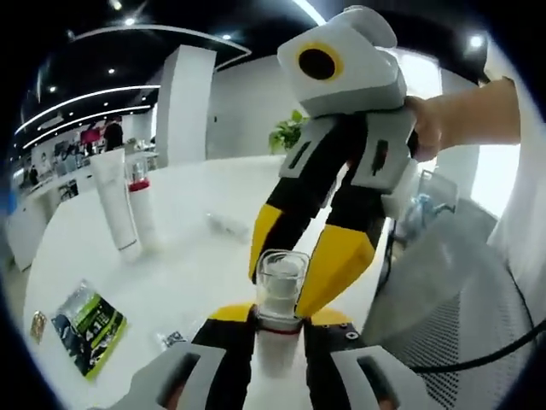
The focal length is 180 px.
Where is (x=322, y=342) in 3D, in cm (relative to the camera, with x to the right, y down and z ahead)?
(1.8, 5.3, 6.6)

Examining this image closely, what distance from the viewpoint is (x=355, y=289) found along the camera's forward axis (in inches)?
9.83

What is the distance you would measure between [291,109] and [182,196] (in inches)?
93.60

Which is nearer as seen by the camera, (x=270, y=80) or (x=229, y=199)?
(x=229, y=199)

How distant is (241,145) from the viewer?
112.64 inches

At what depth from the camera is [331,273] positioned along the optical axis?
0.072 meters

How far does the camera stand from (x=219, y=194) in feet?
1.791

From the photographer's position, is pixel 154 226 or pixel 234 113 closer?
pixel 154 226

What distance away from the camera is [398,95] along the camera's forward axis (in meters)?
0.067

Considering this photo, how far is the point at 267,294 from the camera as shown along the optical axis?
0.090 m

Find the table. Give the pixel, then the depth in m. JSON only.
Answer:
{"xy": [179, 256], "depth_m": 0.267}

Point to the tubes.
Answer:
(119,205)

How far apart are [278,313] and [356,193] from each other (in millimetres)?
72

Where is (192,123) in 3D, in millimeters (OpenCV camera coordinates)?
(-1340, -1502, 2173)

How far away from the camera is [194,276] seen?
23.6cm

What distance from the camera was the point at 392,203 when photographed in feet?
0.233

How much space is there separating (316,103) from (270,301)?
13.0 centimetres

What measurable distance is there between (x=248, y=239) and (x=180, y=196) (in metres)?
0.330

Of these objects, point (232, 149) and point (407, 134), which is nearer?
point (407, 134)
